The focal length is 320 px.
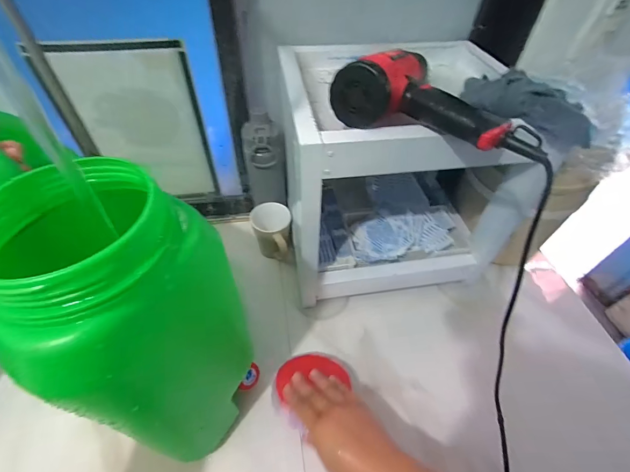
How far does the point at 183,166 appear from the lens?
0.67m

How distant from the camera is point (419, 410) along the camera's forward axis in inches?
20.30

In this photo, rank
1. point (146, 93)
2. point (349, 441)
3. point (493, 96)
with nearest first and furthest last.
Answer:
point (349, 441)
point (493, 96)
point (146, 93)

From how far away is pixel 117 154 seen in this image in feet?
1.94

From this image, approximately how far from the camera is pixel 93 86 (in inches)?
20.16

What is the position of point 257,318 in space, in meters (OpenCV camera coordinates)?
(-0.107, 0.153, 0.598)

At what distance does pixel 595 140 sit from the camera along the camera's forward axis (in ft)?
1.63

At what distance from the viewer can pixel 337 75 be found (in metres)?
0.36

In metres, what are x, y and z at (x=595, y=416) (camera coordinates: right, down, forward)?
(0.556, 0.357, 0.643)

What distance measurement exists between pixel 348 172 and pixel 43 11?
450 mm

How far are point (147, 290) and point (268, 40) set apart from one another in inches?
20.28

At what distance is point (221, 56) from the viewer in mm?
511

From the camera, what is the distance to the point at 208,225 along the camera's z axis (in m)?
0.27

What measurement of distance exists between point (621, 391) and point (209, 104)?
2.926 feet

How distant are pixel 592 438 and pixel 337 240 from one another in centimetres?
67.0

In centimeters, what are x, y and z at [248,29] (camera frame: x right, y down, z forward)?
(-11.0, -34.4, 53.2)

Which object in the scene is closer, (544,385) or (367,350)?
(367,350)

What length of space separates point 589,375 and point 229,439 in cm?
66.4

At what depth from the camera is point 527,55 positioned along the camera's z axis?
574 mm

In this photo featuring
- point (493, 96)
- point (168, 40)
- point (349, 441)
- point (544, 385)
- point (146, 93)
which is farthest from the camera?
point (544, 385)

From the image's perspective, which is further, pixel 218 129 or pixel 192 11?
pixel 218 129

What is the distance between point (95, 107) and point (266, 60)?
298mm

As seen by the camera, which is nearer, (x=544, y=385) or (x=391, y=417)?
(x=391, y=417)
